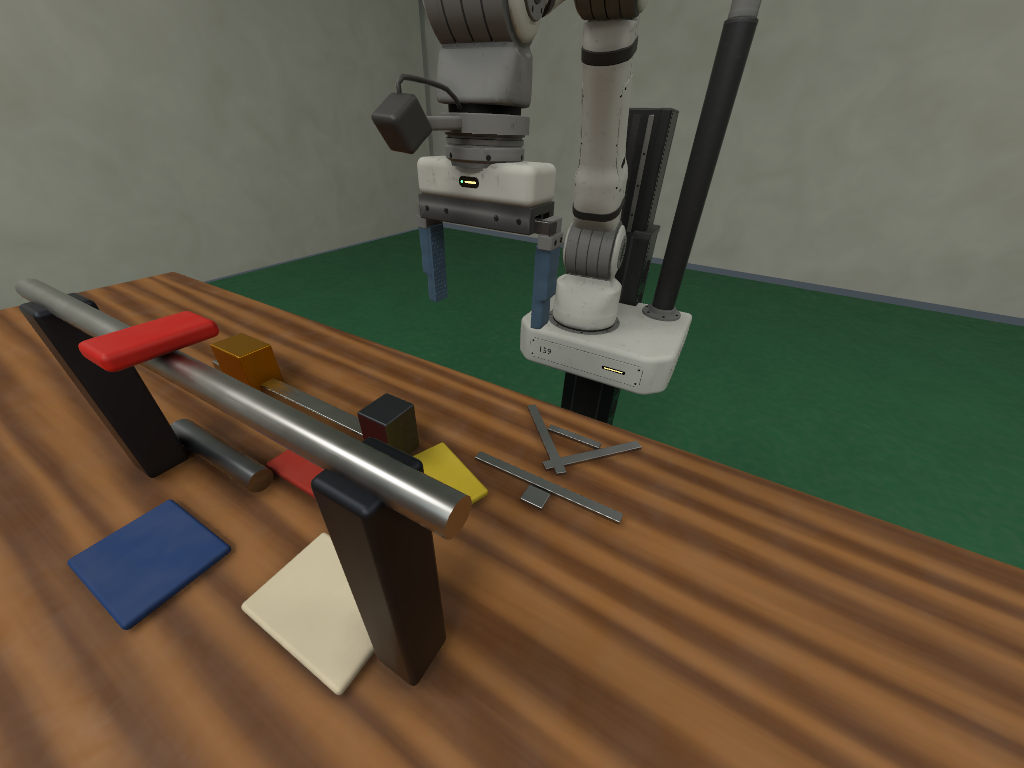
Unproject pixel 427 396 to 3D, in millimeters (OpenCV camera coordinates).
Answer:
(-141, 21, 629)

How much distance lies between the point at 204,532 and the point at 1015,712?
743 mm

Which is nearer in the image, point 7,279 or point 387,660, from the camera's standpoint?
point 387,660

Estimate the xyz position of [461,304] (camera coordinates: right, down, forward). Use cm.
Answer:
(-40.6, -64.0, 303.0)

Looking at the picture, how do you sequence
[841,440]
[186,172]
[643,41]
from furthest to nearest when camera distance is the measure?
1. [643,41]
2. [186,172]
3. [841,440]

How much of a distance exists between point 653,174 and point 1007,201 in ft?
14.114

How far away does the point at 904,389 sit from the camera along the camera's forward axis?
220.2 centimetres

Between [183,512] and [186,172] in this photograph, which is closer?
[183,512]

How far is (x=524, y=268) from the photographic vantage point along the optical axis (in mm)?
3884

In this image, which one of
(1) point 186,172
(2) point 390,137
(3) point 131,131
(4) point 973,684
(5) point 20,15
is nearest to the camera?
(2) point 390,137

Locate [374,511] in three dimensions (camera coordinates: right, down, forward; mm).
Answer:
(-67, 62, 184)

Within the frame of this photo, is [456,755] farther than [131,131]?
No

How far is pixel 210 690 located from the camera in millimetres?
296

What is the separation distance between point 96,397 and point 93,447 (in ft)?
0.596

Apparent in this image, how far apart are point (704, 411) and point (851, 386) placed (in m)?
1.032

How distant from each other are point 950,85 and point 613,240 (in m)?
4.246

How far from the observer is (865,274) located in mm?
3578

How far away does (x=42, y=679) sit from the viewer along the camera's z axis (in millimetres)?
298

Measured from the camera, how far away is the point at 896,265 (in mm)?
3444

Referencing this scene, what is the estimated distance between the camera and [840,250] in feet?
11.759

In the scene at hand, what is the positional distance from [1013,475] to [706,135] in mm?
2236

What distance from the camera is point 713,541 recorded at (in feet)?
1.383

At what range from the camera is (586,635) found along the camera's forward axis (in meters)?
0.338
